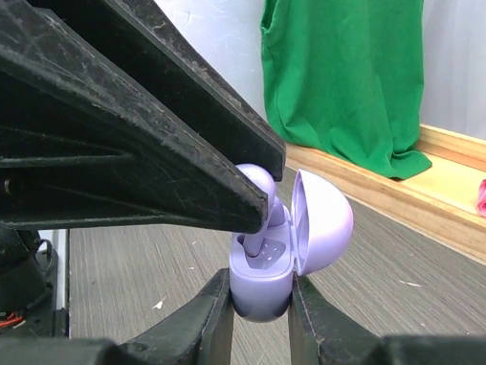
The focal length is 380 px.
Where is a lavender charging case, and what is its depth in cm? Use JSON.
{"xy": [313, 236], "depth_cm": 10.6}
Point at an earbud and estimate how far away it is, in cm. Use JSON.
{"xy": [255, 173], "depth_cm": 10.2}
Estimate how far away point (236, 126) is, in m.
0.104
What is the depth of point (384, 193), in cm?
53.7
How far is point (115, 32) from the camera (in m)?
0.089
